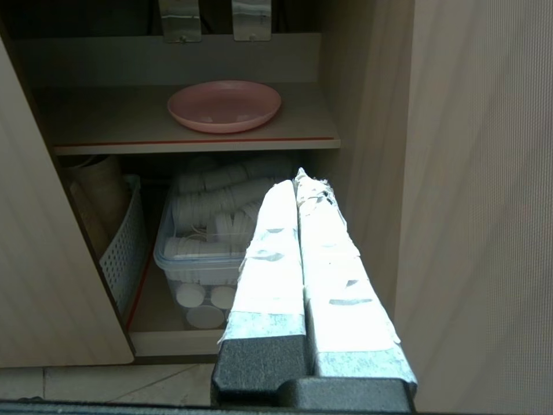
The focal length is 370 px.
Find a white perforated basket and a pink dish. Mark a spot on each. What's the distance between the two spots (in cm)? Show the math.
White perforated basket: at (123, 260), depth ~ 80.7 cm
Pink dish: at (226, 106), depth ~ 69.9 cm
Offset in the image plane ~ 38.3 cm
Depth offset = 80.7 - 69.9 = 10.8 cm
Straight-line distance = sqrt(offset in the image plane**2 + depth offset**2) = sqrt(38.3**2 + 10.8**2) = 39.8 cm
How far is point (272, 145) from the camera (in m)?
0.605
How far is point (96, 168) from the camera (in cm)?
77.8
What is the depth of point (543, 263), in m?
0.215
